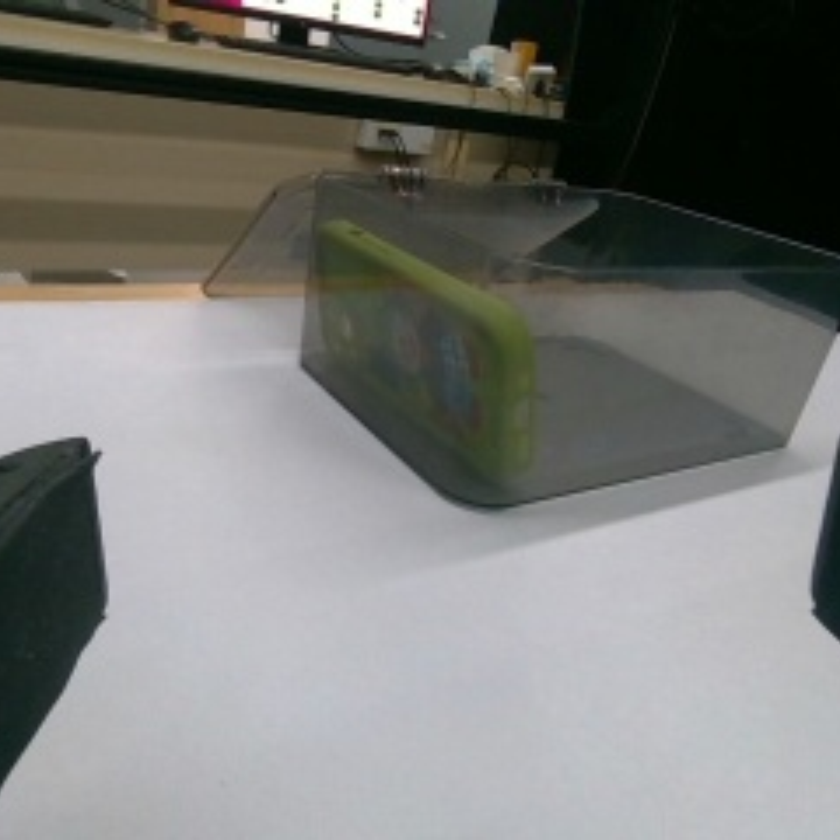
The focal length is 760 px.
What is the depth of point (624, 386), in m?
0.303
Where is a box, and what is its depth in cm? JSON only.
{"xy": [579, 344], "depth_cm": 27.7}
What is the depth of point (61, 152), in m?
1.344
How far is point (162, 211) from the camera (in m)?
1.489
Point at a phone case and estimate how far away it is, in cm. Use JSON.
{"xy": [428, 358], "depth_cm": 29.9}
